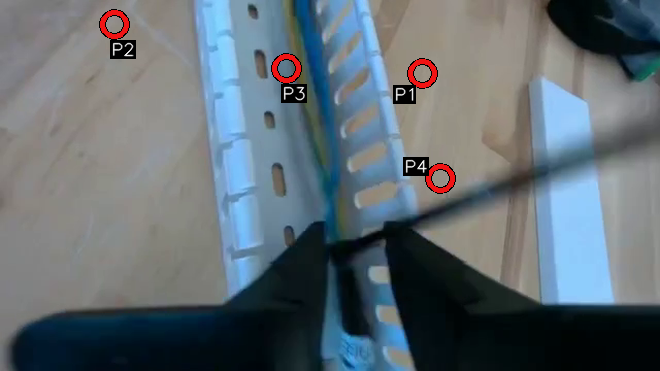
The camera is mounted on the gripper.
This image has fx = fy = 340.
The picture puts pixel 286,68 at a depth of 13.4 cm.
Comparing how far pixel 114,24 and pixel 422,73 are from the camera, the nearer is pixel 114,24.
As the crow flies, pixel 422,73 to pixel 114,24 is 14.0 cm.
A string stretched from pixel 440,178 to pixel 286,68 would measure 9.1 cm.
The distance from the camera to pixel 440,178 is 16.6 cm.
